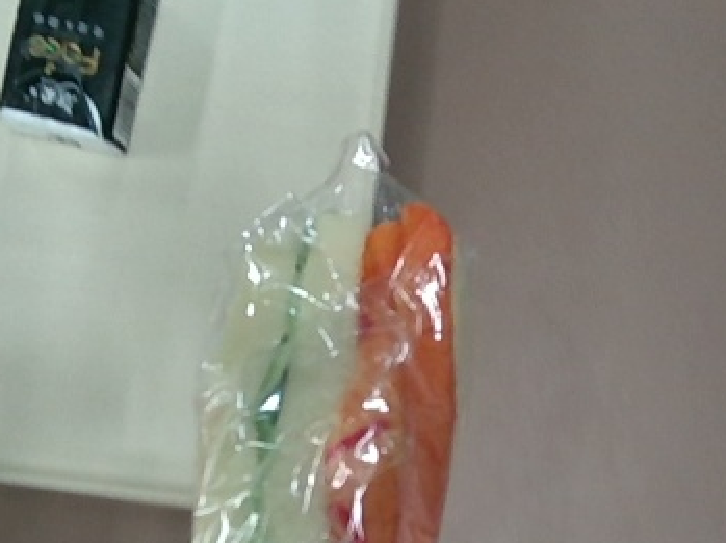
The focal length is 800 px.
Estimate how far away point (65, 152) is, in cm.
37.4
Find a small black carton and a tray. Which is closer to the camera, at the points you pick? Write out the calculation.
Small black carton: pixel (86, 21), depth: about 34.1 cm
Tray: pixel (48, 275), depth: about 37.8 cm
Compare the depths: 34.1 < 37.8
Closer to the camera: small black carton
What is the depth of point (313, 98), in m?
0.366
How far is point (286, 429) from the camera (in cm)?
14.1
